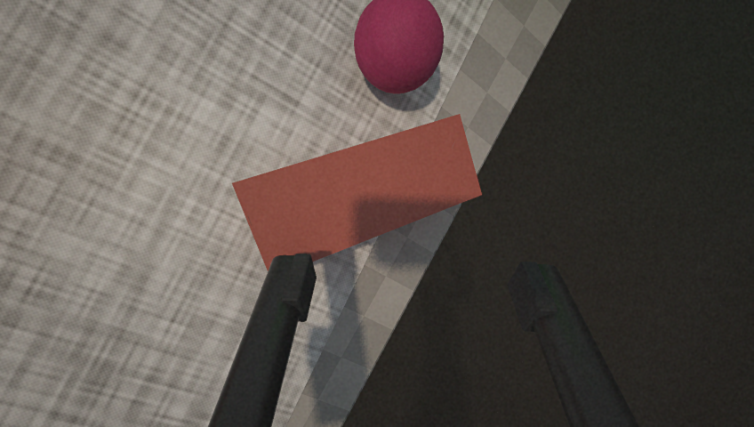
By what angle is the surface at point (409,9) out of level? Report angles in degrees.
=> 11
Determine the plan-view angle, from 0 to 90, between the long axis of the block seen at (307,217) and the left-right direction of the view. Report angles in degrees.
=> 19
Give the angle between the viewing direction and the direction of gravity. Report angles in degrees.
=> 16
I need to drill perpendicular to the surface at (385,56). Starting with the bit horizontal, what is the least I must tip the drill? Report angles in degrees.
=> 39
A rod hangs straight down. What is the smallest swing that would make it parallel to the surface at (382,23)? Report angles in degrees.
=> 53
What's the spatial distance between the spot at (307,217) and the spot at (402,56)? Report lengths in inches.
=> 3
